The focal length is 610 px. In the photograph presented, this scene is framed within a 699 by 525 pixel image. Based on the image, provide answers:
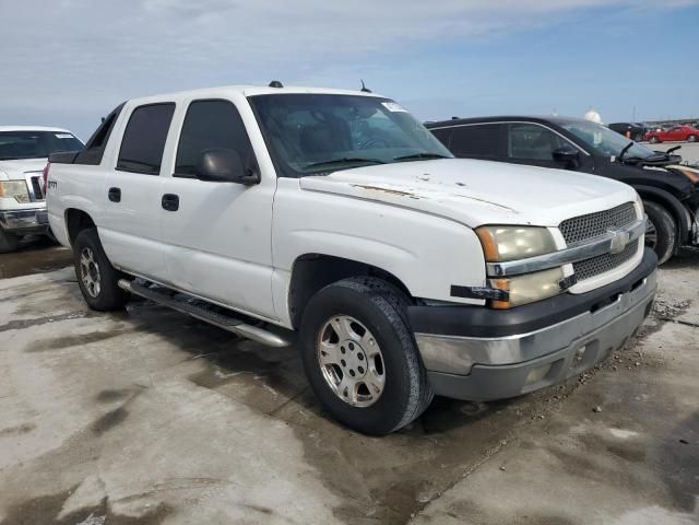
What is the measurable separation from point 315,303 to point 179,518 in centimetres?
120

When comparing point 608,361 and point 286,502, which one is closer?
point 286,502

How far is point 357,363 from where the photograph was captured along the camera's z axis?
3.10 m

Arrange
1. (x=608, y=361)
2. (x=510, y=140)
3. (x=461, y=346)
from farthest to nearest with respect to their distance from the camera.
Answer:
1. (x=510, y=140)
2. (x=608, y=361)
3. (x=461, y=346)

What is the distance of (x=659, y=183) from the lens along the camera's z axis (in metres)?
6.29

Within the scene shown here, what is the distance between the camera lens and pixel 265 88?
399 centimetres

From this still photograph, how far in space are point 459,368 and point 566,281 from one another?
624 mm

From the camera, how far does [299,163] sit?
3488mm

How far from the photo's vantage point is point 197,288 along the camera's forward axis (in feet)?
13.4

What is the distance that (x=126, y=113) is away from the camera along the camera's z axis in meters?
4.97

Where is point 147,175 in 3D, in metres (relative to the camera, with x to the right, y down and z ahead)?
(-1.47, -0.63, 4.44)

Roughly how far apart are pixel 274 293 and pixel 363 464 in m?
1.07

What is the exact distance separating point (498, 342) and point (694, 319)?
3141 mm

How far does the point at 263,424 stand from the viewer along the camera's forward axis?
11.1 feet

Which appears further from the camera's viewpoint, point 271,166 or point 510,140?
point 510,140

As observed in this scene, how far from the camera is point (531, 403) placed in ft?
11.6

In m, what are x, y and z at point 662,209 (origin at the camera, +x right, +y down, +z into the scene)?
(3.24, -0.55, 6.30)

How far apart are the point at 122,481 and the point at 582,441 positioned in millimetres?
2279

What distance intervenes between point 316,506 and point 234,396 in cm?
128

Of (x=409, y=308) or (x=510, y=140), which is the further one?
(x=510, y=140)

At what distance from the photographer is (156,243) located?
14.4ft

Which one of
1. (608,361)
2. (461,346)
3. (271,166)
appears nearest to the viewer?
(461,346)

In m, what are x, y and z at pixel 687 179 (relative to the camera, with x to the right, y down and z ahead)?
(3.49, -0.85, 6.27)
